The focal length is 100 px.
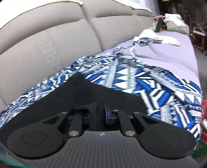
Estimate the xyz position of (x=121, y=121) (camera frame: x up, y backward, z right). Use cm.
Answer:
(-3.1, -7.4, 1.5)

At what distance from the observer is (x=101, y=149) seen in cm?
4.3

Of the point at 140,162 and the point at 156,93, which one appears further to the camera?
the point at 156,93

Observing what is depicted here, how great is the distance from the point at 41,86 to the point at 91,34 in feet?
1.370

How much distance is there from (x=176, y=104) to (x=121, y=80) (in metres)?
0.147

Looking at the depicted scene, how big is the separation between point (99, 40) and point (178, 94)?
556mm

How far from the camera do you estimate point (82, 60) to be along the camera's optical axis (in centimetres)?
44.0

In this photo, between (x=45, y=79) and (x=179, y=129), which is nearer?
(x=179, y=129)

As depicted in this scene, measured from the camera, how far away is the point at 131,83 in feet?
0.744

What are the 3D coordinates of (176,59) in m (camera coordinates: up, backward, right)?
(0.100, -0.304, 0.302)

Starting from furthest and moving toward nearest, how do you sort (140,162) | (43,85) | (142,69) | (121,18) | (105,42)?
(121,18) > (105,42) > (43,85) > (142,69) > (140,162)

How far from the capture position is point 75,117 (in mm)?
80

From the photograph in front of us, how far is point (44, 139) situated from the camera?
1.71 inches

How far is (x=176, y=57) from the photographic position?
31.4 cm

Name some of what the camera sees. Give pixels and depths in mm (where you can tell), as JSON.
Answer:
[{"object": "padded backrest", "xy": [51, 45], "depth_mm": 387}, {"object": "pants", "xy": [84, 93]}, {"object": "lilac sheet", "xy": [168, 51], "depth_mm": 363}]

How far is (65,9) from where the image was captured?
1.368 feet

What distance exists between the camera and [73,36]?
46.3 cm

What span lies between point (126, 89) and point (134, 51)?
31.7 cm
